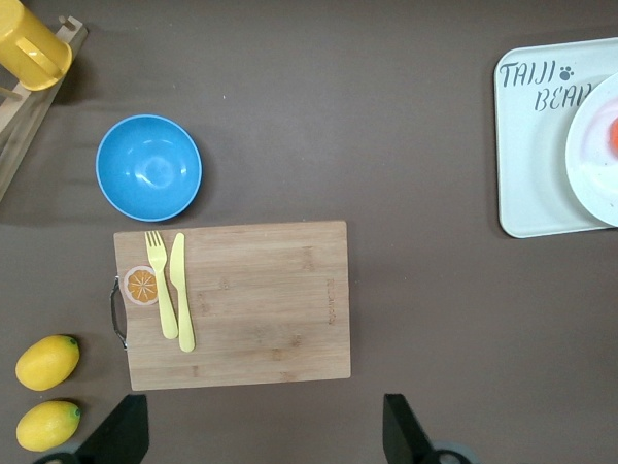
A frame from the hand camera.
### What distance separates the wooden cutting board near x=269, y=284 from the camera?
57 cm.

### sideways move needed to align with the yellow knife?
Left 15 cm.

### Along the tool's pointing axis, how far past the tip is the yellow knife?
40 cm.

